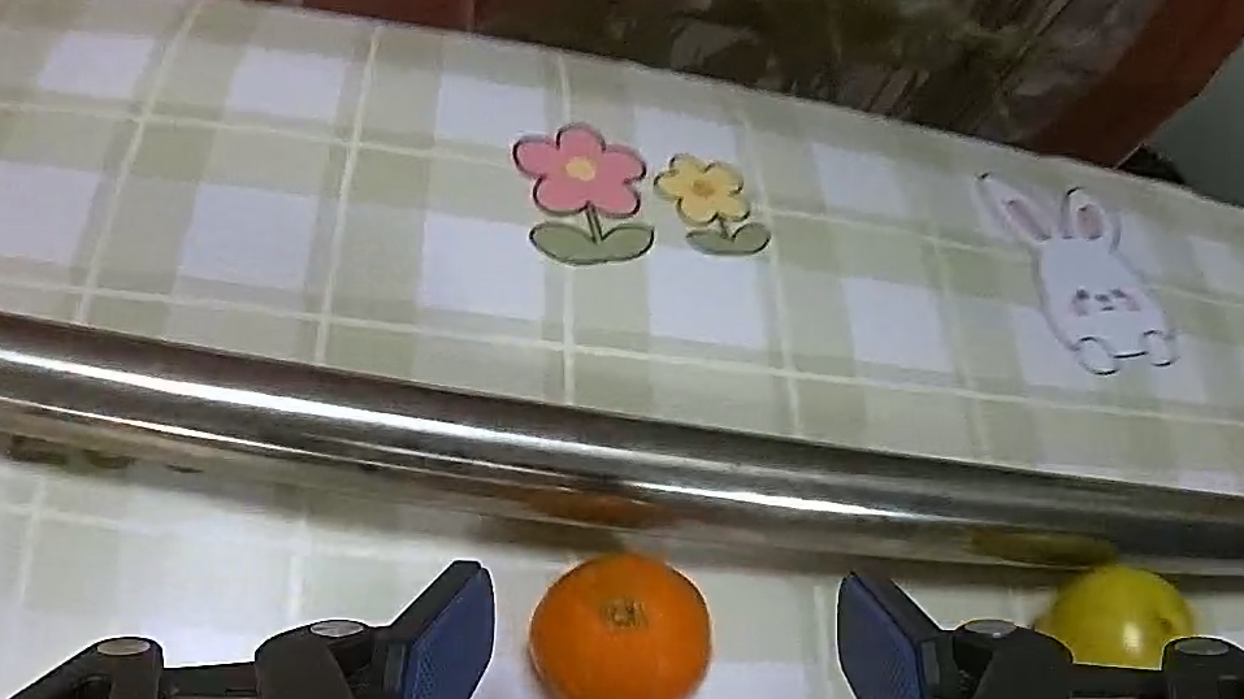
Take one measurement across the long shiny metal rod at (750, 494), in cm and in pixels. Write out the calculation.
Physical size ≈ 2.7 cm
Edge pixels: (744, 542), (759, 435)
Apparent size = √((759 - 744)² + (542 - 435)²) = 108 px
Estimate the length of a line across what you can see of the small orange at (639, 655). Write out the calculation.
Physical size ≈ 3.8 cm
Edge pixels: (561, 577), (683, 698)
Apparent size = √((683 - 561)² + (698 - 577)²) = 172 px
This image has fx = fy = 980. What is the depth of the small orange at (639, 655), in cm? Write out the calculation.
Depth = focal length × physical size / apparent size = 980 × 3.8 / 172 = 21.7 cm
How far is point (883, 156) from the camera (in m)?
0.353
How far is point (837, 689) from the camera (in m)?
0.238
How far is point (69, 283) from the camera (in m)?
0.221
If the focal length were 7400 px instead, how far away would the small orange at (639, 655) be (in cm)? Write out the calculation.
Depth = focal length × physical size / apparent size = 7400 × 3.8 / 172 = 163.5 cm
